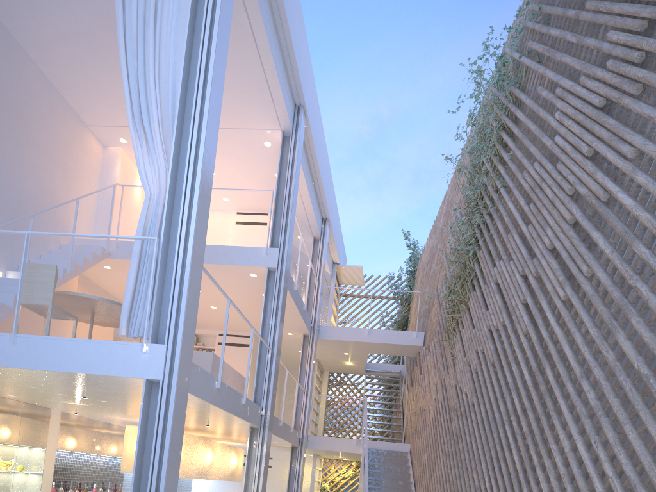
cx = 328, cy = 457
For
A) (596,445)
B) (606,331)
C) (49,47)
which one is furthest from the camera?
(49,47)

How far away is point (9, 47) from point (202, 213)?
103 inches

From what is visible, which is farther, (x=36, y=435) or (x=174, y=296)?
(x=36, y=435)

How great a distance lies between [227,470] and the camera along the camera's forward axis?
6129mm

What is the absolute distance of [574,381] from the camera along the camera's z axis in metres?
2.17

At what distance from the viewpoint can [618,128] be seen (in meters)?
1.86

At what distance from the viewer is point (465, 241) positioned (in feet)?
13.7

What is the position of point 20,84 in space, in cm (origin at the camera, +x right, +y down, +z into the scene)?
(-222, -270, 381)

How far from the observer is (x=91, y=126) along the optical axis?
4.61 meters

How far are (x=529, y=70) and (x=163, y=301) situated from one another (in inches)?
105

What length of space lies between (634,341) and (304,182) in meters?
3.33

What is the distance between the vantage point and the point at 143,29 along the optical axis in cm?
266

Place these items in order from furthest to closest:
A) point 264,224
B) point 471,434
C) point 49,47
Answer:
point 264,224
point 49,47
point 471,434

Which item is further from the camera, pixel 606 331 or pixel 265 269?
pixel 265 269

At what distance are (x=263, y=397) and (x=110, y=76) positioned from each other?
2.66m

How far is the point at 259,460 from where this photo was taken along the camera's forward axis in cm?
425

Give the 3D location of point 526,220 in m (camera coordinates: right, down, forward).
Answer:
(1.11, -1.33, 2.96)

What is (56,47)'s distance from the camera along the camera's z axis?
148 inches

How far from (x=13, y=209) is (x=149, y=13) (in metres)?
1.87

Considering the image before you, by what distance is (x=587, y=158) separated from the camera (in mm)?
2136

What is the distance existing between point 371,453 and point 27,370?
403 centimetres

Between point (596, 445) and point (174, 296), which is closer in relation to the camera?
point (596, 445)

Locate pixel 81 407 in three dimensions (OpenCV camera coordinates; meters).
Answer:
(-1.93, -0.39, 4.11)
